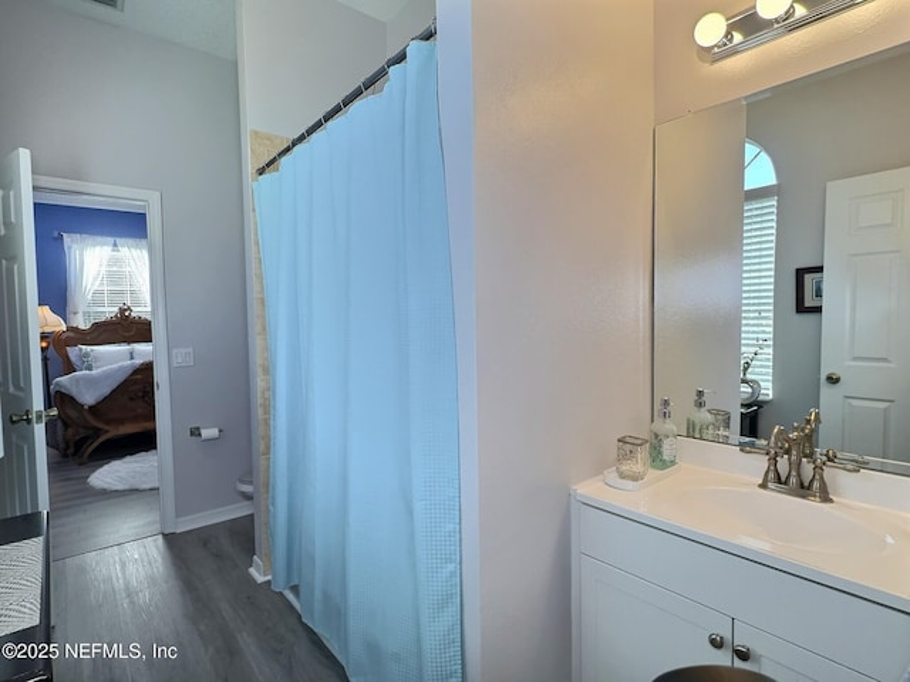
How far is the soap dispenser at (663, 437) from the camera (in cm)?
148.4
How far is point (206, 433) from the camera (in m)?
2.869
